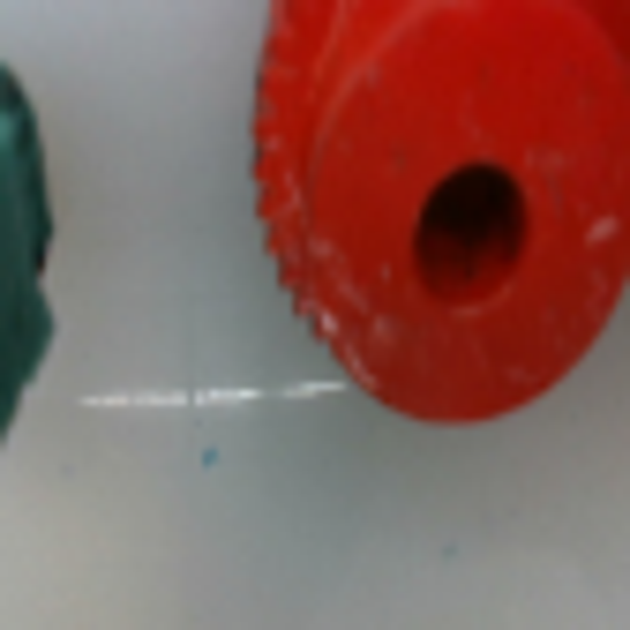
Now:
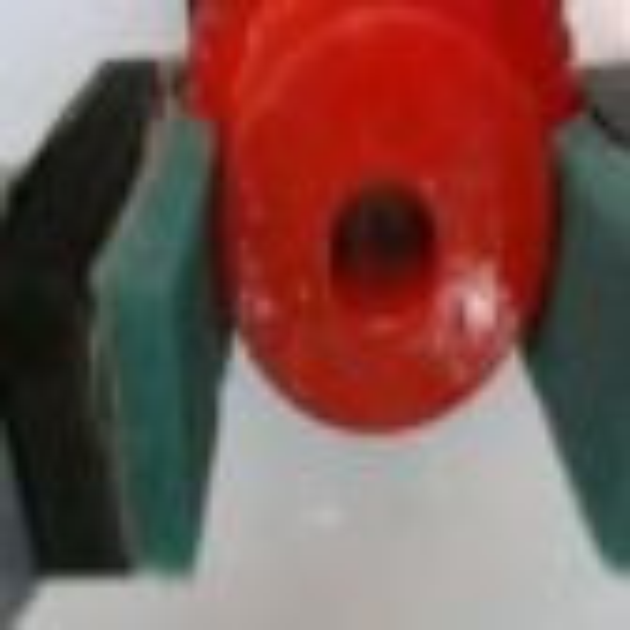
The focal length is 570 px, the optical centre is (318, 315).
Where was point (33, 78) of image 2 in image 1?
out of view
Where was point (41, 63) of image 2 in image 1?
out of view
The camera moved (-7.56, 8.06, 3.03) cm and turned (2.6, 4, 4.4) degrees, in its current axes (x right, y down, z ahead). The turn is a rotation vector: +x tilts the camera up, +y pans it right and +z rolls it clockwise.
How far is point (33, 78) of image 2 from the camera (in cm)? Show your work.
Match in image 1: out of view, so can't triangulate
Estimated depth ≈ 27.5 cm
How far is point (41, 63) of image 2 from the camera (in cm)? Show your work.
Match in image 1: out of view, so can't triangulate
Estimated depth ≈ 27.2 cm
